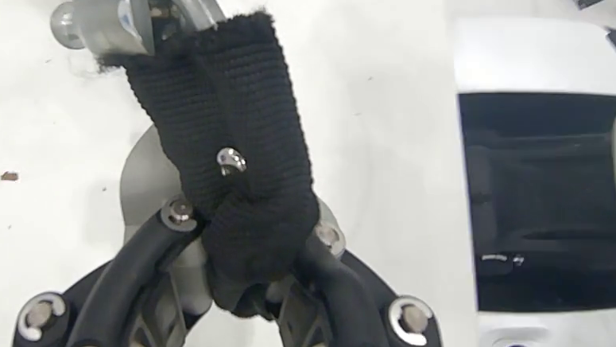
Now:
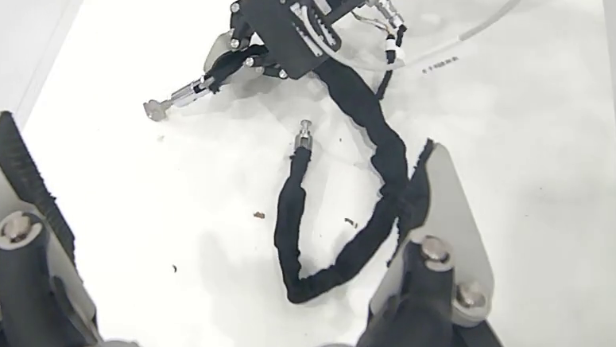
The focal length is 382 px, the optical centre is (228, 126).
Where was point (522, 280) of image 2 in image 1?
[359, 195]
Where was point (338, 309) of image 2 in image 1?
hidden
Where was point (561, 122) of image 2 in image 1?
out of view
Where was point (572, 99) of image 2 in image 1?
out of view
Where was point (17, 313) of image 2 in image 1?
on the gripper
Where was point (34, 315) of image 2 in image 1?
on the gripper
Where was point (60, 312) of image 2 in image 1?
on the gripper
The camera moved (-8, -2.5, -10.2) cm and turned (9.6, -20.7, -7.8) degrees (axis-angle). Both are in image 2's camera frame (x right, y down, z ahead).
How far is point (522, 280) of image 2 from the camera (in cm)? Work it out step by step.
In image 1: (359, 195)
Lens distortion: too large to triangulate
Estimated depth ≈ 28.8 cm
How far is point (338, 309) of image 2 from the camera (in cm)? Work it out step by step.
In image 1: hidden, so can't triangulate
Estimated depth ≈ 31.0 cm
